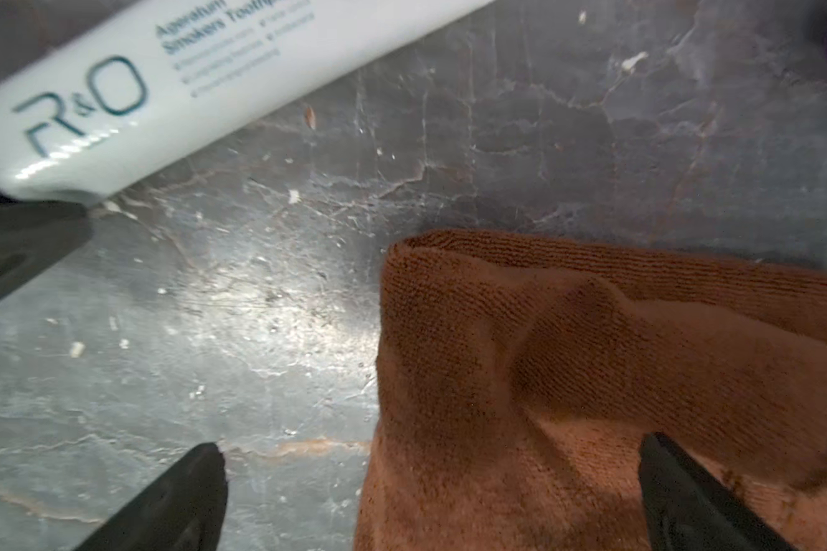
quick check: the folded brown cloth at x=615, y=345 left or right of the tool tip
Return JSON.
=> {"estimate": "right"}
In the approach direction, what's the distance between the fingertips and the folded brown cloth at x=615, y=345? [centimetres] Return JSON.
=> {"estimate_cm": 2.6}
